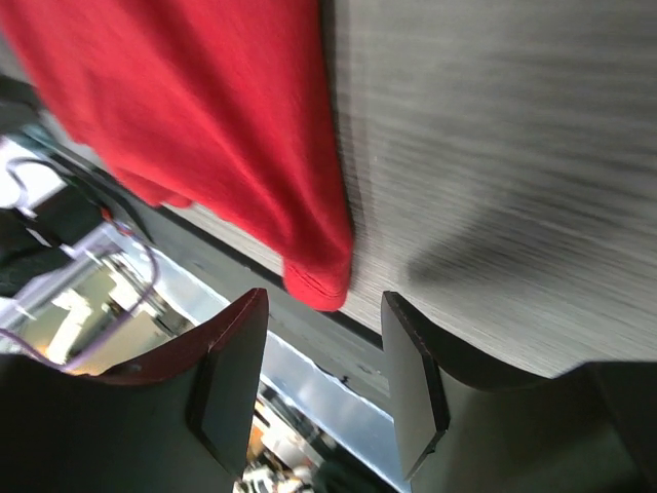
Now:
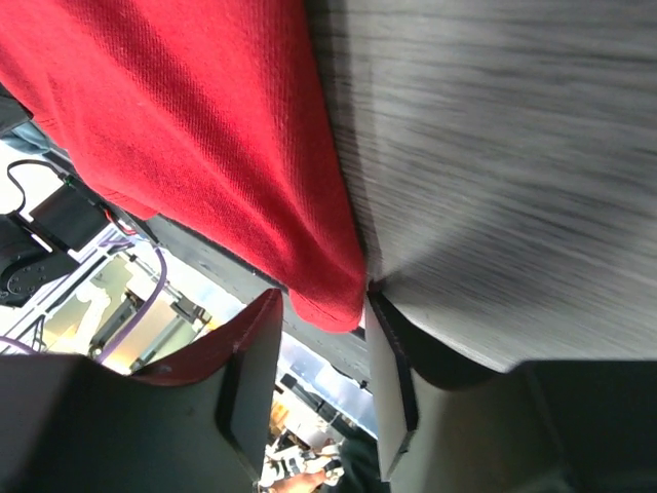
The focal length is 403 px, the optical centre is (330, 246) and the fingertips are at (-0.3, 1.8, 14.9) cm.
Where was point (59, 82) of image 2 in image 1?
[98, 77]
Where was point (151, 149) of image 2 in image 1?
[175, 134]
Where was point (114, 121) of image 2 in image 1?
[144, 110]
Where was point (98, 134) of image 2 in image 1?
[126, 121]
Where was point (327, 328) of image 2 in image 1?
[317, 306]
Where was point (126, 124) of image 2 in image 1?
[155, 112]
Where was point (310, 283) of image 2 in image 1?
[304, 254]
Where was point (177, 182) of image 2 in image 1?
[194, 163]
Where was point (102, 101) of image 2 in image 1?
[136, 92]
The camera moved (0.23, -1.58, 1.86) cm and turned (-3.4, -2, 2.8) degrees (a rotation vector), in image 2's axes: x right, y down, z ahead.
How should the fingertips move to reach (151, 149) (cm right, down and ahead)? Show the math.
In image 1: (175, 134)
Lens distortion: small
With the camera's turn undone = (175, 134) rotated by (3.4, 2, -2.8) degrees = (182, 117)
Parallax in y = 117 − 149 = -32 px
Pixels from centre = 117 − 246 = -129 px
Depth = (focal length × move down − pixels from centre × move ahead) / parallax = (403 × (-1.58) − (-129) × 1.86) / (-32) = (-636.74 − (-239.94)) / (-32) = -396.8 / (-32) = 12.4 cm
Right of the camera = (x − centre x) × depth / focal length = (151 − 330) × 12.4 / 403 = -5.5 cm
Down from the camera = (y − centre y) × depth / focal length = (149 − 246) × 12.4 / 403 = -3.0 cm
Offset = (right, down, depth) − fingertips = (-5.5, -3.0, 12.4) − (-0.3, 1.8, 14.9) = (-5.2, -4.8, -2.5) cm
If I closed now, would that point be between the fingertips? no
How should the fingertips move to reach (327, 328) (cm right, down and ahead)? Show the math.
In image 1: (317, 306)
Lens distortion: small
With the camera's turn undone = (317, 306) rotated by (3.4, 2, -2.8) degrees = (333, 282)
Parallax in y = 282 − 328 = -46 px
Pixels from centre = 282 − 246 = 36 px
Depth = (focal length × move down − pixels from centre × move ahead) / parallax = (403 × (-1.58) − 36 × 1.86) / (-46) = (-636.74 − 66.96) / (-46) = -703.7 / (-46) = 15.3 cm
Right of the camera = (x − centre x) × depth / focal length = (327 − 330) × 15.3 / 403 = -0.1 cm
Down from the camera = (y − centre y) × depth / focal length = (328 − 246) × 15.3 / 403 = 3.1 cm
Offset = (right, down, depth) − fingertips = (-0.1, 3.1, 15.3) − (-0.3, 1.8, 14.9) = (0.2, 1.3, 0.4) cm
If I closed now, would that point be between the fingertips? maybe
